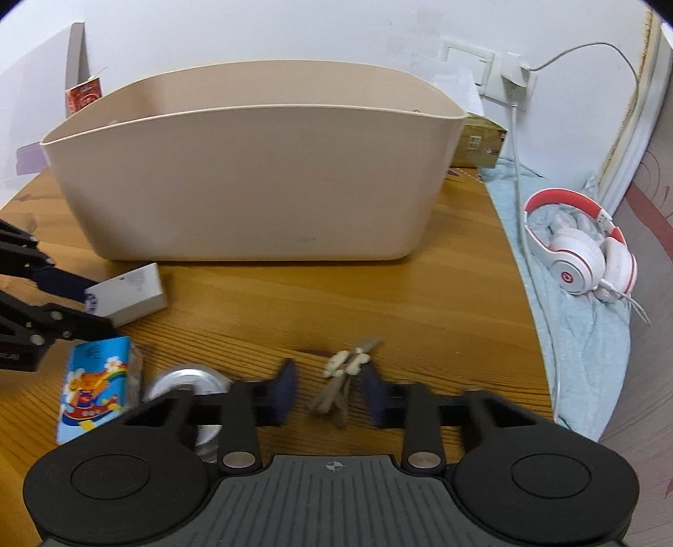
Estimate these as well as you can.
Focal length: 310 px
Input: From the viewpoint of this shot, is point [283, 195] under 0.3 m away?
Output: Yes
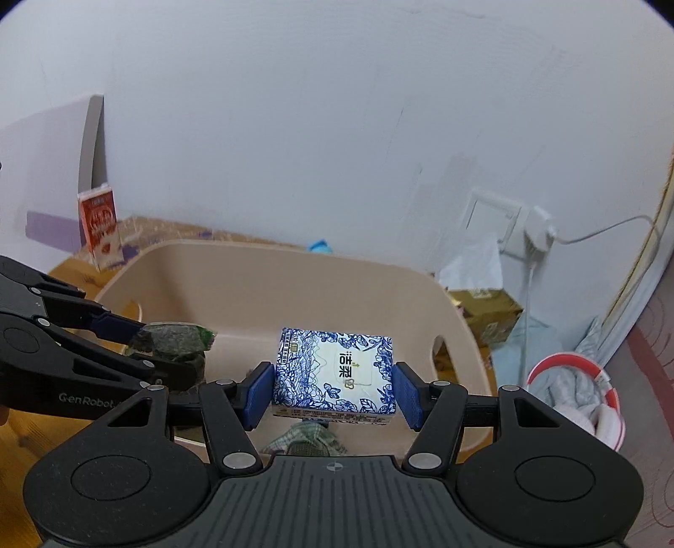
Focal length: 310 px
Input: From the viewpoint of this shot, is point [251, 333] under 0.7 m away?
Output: Yes
